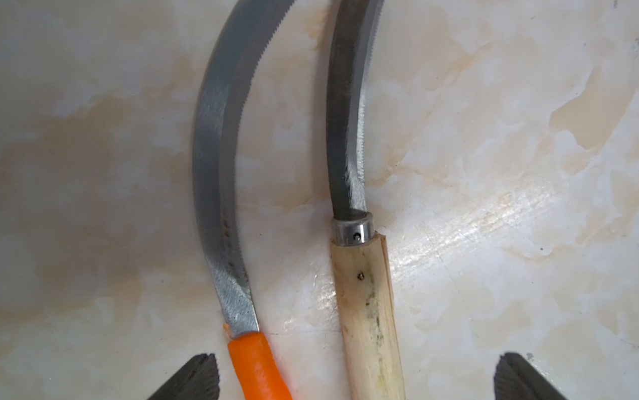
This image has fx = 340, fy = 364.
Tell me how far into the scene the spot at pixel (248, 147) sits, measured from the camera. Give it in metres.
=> Looks like 0.132 m.
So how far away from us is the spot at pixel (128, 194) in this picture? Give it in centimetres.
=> 13.4 cm from the camera.
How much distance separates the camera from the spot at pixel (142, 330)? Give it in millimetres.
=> 147 mm, roughly.
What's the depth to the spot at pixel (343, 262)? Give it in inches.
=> 5.0 in or so.
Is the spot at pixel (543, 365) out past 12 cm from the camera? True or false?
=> True
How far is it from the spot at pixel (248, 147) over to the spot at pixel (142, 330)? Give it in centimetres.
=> About 8.3 cm.
